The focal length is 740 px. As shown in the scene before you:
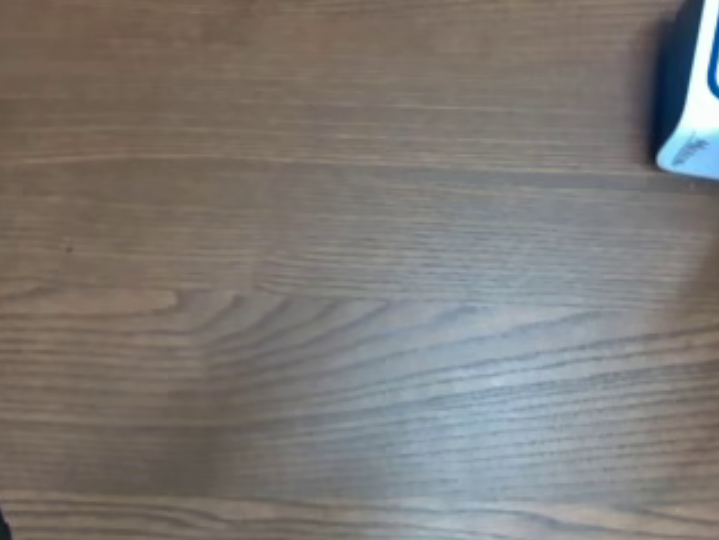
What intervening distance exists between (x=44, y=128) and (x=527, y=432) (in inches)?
14.41

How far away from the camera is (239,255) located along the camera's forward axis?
0.47m

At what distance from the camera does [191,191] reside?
48.1 cm

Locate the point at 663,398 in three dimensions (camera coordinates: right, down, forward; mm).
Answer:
(192, 81, 454)

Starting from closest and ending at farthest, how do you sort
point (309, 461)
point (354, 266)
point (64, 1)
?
point (309, 461), point (354, 266), point (64, 1)

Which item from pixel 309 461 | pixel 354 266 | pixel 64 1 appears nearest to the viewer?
pixel 309 461

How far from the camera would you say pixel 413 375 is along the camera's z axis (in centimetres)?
45.5

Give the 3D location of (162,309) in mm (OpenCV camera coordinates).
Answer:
(-122, 25, 463)

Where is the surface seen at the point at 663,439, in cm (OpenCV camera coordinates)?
(18.9, 10.5, 44.8)

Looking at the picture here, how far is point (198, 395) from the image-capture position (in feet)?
1.48

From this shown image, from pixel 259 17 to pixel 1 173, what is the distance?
0.20 metres

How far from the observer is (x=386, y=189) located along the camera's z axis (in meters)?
0.48

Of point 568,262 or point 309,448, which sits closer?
point 309,448

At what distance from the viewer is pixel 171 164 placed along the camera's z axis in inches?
19.11

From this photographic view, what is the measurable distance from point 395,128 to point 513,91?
0.281 ft

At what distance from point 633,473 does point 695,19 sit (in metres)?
0.28

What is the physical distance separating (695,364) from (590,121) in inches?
6.90

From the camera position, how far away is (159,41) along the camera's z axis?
1.661 ft

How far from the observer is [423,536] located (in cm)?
43.3

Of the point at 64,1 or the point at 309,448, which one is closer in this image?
the point at 309,448

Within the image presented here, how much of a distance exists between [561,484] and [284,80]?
316 millimetres

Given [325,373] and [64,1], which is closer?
[325,373]

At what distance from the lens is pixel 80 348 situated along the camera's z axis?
0.46 metres
